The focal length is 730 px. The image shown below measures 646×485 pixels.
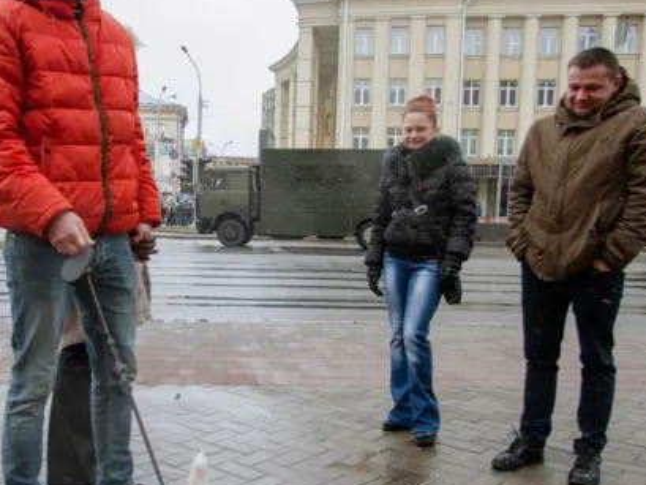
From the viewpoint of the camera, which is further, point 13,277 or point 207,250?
point 207,250

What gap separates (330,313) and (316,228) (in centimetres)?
1558

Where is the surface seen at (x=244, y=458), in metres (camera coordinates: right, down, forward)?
(-0.43, 1.18, 3.86)

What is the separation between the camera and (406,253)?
460 cm

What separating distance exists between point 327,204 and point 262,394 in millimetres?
20499

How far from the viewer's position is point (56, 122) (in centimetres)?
269

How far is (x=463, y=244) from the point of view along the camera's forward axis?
451 centimetres

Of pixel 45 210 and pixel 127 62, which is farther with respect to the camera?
pixel 127 62

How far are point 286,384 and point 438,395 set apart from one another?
3.70 ft

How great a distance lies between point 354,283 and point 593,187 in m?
10.3

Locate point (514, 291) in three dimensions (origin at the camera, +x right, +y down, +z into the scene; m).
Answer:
(3.39, 0.91, 13.85)

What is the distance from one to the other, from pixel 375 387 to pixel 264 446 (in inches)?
68.1

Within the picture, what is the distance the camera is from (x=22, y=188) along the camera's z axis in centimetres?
248

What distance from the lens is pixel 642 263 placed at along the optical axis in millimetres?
22413

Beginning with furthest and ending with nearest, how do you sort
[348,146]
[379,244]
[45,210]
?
[348,146]
[379,244]
[45,210]

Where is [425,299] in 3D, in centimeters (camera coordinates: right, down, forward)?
(60, 35, 451)

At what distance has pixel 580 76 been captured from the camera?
398 centimetres

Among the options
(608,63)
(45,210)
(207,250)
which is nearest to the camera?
(45,210)

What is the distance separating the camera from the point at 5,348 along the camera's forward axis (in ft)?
21.0

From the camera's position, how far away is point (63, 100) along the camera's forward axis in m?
2.70

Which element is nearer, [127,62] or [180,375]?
[127,62]

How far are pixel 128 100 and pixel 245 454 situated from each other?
2.03m

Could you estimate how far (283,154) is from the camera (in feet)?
82.8
